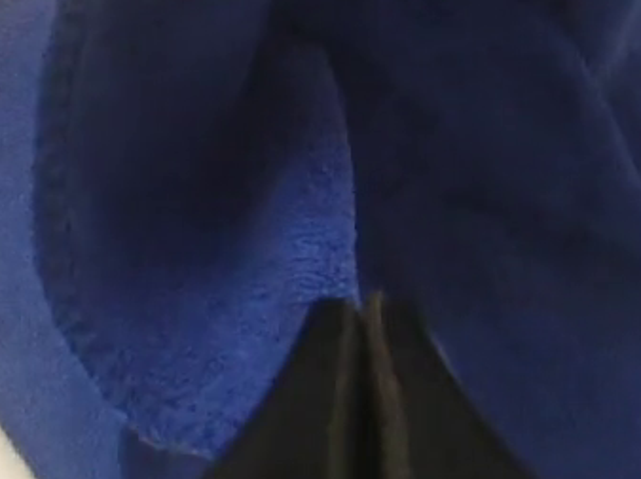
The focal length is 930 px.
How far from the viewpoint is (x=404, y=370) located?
0.097 meters

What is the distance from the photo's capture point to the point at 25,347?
28.6 cm

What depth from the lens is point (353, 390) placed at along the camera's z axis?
95 millimetres

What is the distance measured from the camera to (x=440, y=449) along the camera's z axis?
8.4cm

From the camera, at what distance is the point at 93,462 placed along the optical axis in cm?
27.8

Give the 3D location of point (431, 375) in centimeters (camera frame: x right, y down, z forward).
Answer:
(1.1, 1.4, 9.7)

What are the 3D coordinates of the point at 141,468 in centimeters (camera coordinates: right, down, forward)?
(-5.0, 6.3, 27.6)

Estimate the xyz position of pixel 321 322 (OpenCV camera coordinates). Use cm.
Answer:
(0.0, 0.9, 10.9)

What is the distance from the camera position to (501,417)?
258 mm

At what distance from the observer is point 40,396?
0.283m

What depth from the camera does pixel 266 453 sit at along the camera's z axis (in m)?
0.084

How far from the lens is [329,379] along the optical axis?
95 mm
